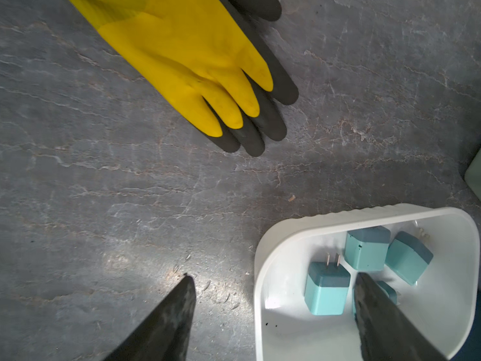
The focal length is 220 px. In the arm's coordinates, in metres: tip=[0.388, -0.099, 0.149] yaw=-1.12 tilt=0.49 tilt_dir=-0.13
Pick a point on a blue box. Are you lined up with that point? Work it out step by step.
Blue box: at (367, 241)
Where the gripper would land: (235, 217)
Offset right in the image: about 0.139 m
Offset up in the image: about -0.028 m
Image right, in the arm's axes = (cos(yaw), sin(yaw)) = (cos(-1.12), sin(-1.12)) = (0.436, -0.900)
Image up, in the arm's axes = (-sin(yaw), cos(yaw)) = (0.900, 0.436)
Move = offset right * image right + offset up * image up = 0.139 * (0.436, -0.900) + (-0.028) * (0.900, 0.436) = (0.035, -0.137) m
Target = tip + move = (0.388, -0.099) + (0.035, -0.137) = (0.423, -0.236) m
Distance to move = sqrt(0.035^2 + (-0.137)^2) = 0.141 m
Lined up (within 0.02 m)? 0.141 >= 0.02, so no
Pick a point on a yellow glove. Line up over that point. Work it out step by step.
Yellow glove: at (173, 27)
Where the gripper would land: (235, 217)
Offset right in the image: about -0.050 m
Offset up in the image: about 0.155 m
Image right, in the arm's axes = (cos(yaw), sin(yaw)) = (cos(-1.12), sin(-1.12)) = (0.436, -0.900)
Image up, in the arm's axes = (-sin(yaw), cos(yaw)) = (0.900, 0.436)
Move = offset right * image right + offset up * image up = -0.050 * (0.436, -0.900) + 0.155 * (0.900, 0.436) = (0.118, 0.113) m
Target = tip + move = (0.388, -0.099) + (0.118, 0.113) = (0.506, 0.014) m
Distance to move = sqrt(0.118^2 + 0.113^2) = 0.163 m
Lined up already (within 0.02 m)? 0.163 >= 0.02, so no
